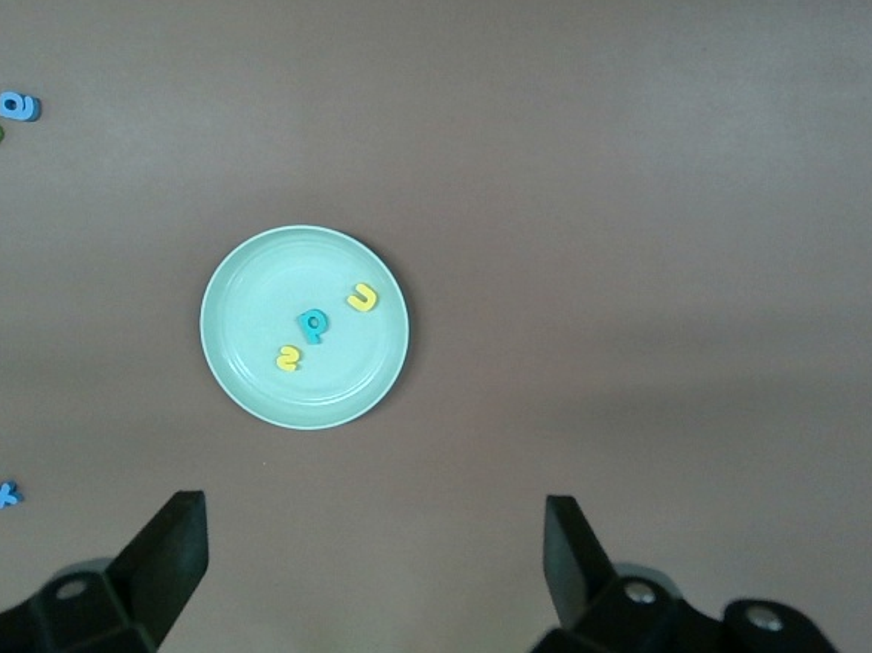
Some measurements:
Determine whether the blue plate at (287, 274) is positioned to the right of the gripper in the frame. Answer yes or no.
no
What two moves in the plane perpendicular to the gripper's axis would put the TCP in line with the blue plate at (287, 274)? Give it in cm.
11.2 left, 3.7 up
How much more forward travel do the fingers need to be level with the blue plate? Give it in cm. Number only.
39.9
